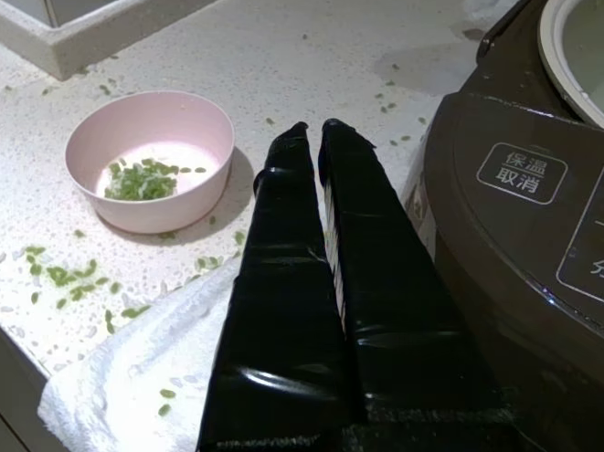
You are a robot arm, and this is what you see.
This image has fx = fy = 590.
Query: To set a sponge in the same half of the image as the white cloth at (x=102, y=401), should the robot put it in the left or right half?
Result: Left
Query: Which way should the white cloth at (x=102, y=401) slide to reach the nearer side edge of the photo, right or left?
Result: Left
